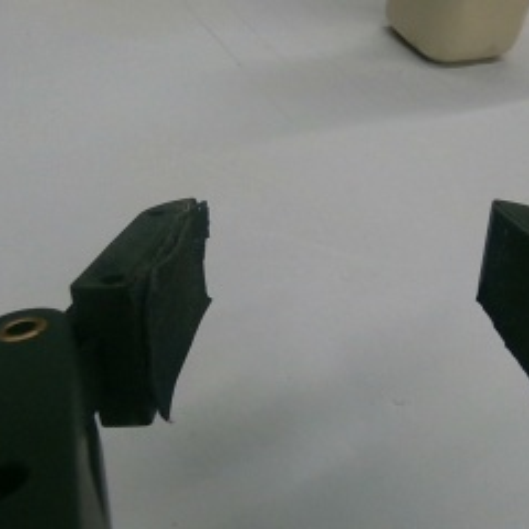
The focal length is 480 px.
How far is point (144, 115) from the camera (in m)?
0.254
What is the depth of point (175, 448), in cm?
14.3
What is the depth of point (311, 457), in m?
0.147
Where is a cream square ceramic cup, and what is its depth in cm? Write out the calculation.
Position in the image: (457, 29)
Opposite edges: (397, 31), (519, 31)
Size in the image = 519 - 397 = 122 px
Physical size: about 8.4 cm
Depth = focal length * physical size / size in the image = 480 * 8.4 / 122 = 33.0 cm
